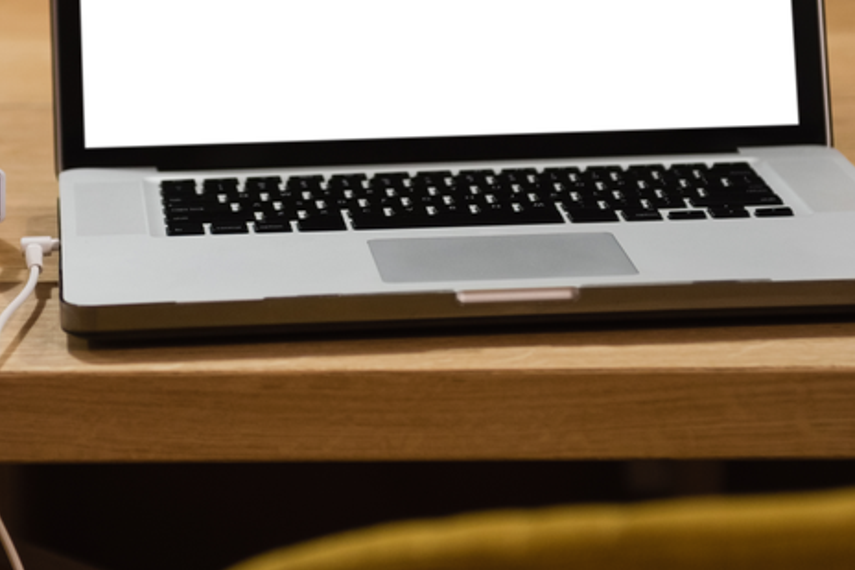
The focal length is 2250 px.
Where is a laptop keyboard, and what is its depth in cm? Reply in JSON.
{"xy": [463, 198], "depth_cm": 99.4}
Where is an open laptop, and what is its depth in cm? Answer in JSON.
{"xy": [450, 0], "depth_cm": 106.1}
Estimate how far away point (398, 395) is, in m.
0.876
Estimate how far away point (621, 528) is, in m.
0.572
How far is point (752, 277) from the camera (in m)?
0.902
